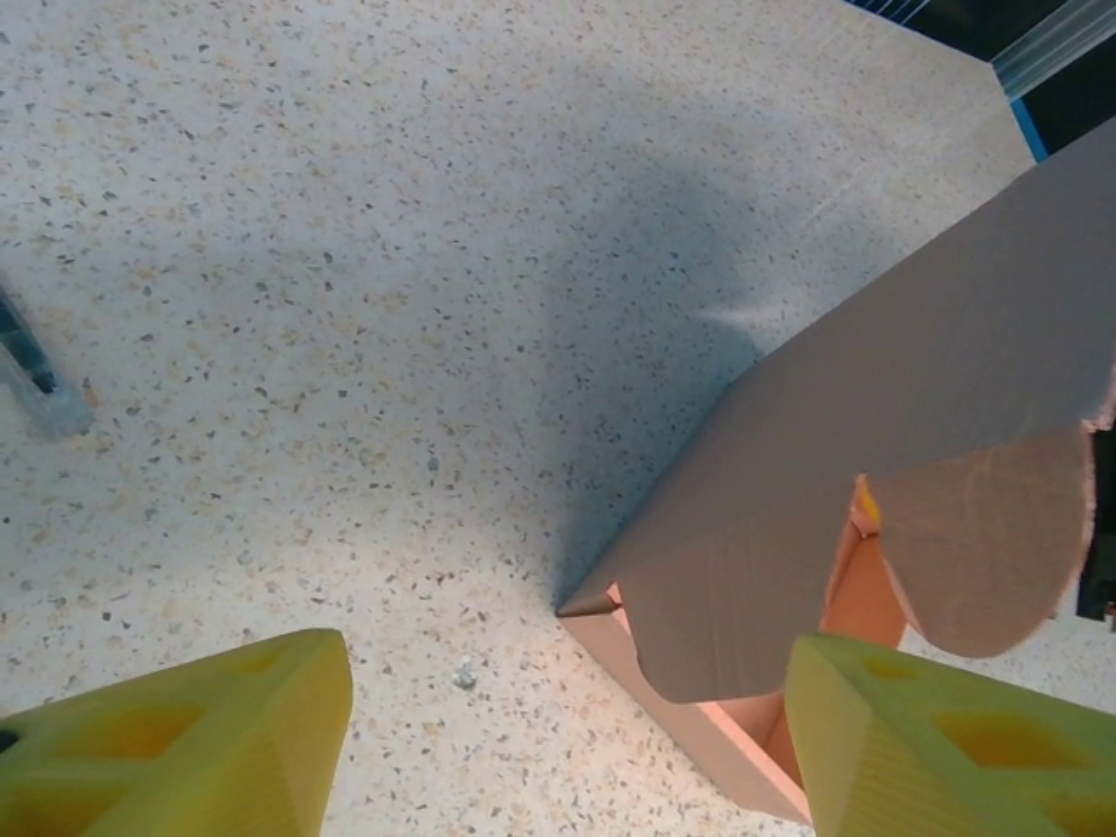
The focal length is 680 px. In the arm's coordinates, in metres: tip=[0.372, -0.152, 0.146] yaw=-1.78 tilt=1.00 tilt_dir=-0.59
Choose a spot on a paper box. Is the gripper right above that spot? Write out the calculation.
Paper box: at (707, 588)
Where the gripper would land: (338, 694)
Gap right in the image ≈ 0.071 m
Gap up in the image ≈ 0.025 m
Image right, in the arm's axes = (cos(yaw), sin(yaw)) = (cos(-1.78), sin(-1.78)) = (-0.208, -0.978)
Image up, in the arm's axes = (-sin(yaw), cos(yaw)) = (0.978, -0.208)
Move = gap right × image right + gap up × image up = 0.071 × (-0.208, -0.978) + 0.025 × (0.978, -0.208) = (0.010, -0.075) m
New position = tip + move = (0.372, -0.152) + (0.010, -0.075) = (0.382, -0.227) m
Length of the move = √(0.010² + (-0.075)²) = 0.076 m
Lined up (within 0.02 m)? 0.076 ≥ 0.02, so no
